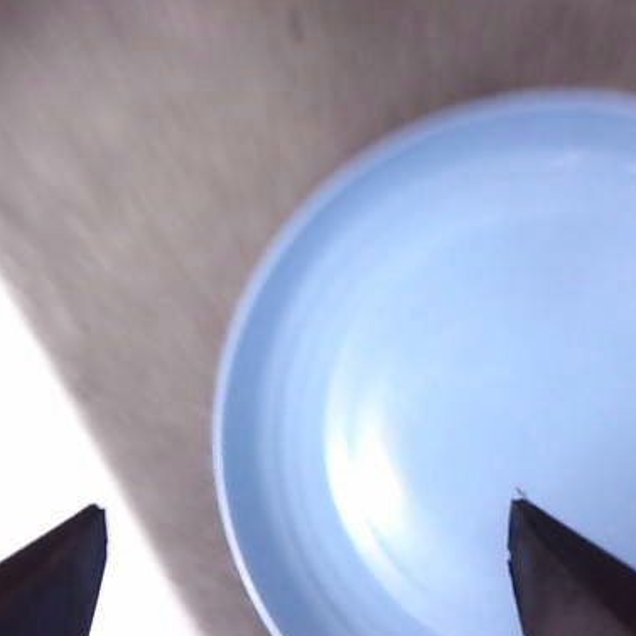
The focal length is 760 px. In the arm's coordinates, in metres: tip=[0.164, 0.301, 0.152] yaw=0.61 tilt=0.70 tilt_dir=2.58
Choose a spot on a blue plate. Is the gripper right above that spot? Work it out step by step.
Blue plate: pixel (557, 297)
Going straight down, the gripper lands at: (430, 539)
Gap right in the picture ~ 0.042 m
Gap up in the picture ~ 0.073 m
Picture right, in the arm's axes = (cos(yaw), sin(yaw)) = (cos(0.61), sin(0.61)) = (0.820, 0.573)
Picture up, in the arm's axes = (-sin(yaw), cos(yaw)) = (-0.573, 0.820)
Move = gap right * picture right + gap up * picture up = 0.042 * (0.820, 0.573) + 0.073 * (-0.573, 0.820) = (-0.007, 0.084) m
Target = tip + move = (0.164, 0.301) + (-0.007, 0.084) = (0.157, 0.385) m
Length of the move = sqrt((-0.007)**2 + 0.084**2) = 0.084 m
Lined up (within 0.02 m)? 0.084 >= 0.02, so no
